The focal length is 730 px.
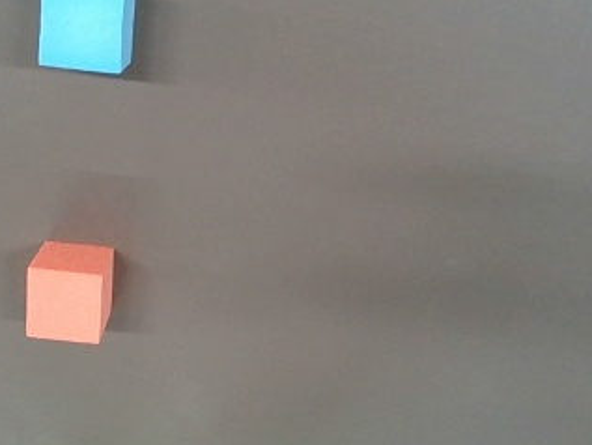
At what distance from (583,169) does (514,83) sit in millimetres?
98

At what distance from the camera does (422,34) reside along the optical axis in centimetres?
57.7

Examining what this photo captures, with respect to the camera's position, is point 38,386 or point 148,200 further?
point 38,386

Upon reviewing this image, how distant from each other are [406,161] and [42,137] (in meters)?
0.30

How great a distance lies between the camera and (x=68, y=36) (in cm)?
49.3

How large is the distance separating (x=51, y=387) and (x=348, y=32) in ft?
1.36

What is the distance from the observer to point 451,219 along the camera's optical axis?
63.4cm

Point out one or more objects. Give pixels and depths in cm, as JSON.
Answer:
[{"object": "blue block", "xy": [86, 23], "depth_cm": 49.2}, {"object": "orange block", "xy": [70, 292], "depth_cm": 56.6}, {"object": "table", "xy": [275, 171], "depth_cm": 60.5}]

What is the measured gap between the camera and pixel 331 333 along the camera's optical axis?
663 millimetres

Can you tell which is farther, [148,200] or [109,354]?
[109,354]

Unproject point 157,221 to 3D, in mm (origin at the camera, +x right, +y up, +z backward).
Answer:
(-119, 1, -612)

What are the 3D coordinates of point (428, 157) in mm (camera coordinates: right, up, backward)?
(108, 54, -612)

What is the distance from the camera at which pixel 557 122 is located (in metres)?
0.61

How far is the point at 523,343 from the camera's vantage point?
68.2 centimetres

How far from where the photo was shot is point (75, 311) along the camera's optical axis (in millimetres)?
572

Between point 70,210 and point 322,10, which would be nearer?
point 322,10

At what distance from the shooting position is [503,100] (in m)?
0.60

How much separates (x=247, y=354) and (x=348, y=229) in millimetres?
150
